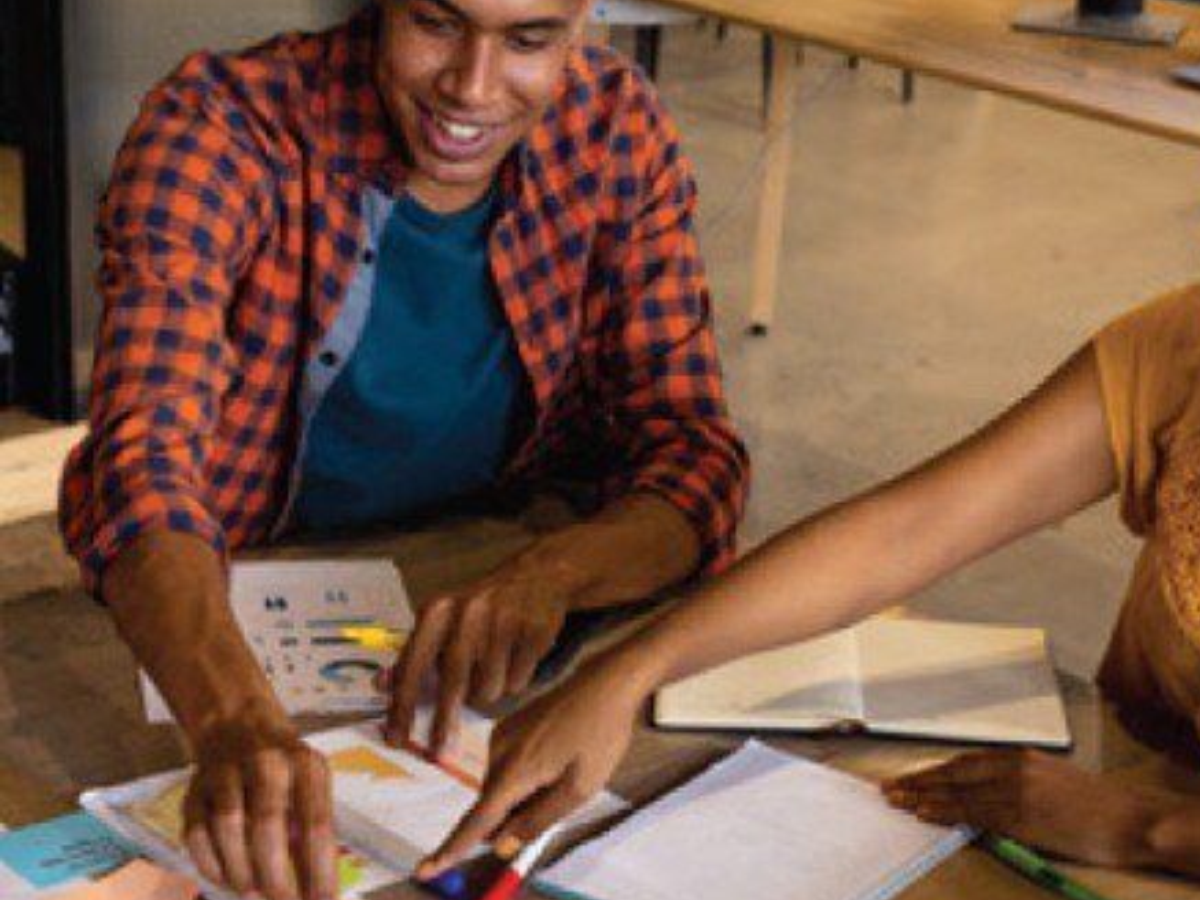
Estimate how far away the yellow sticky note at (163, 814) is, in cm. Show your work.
Edges: (175, 776), (175, 845)
Actual size ≈ 4.0 cm
Size in the image = 845 − 776 = 69 px
Focal length ≈ 2640 px
Depth = focal length × actual size ÷ size in the image = 2640 × 4.0 ÷ 69 = 153.0 cm
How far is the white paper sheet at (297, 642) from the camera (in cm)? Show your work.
Edges: (142, 672), (392, 664)
Actual size ≈ 17.3 cm
Size in the image = √((392 − 142)² + (672 − 664)²) = 250 px
Depth = focal length × actual size ÷ size in the image = 2640 × 17.3 ÷ 250 = 182.7 cm
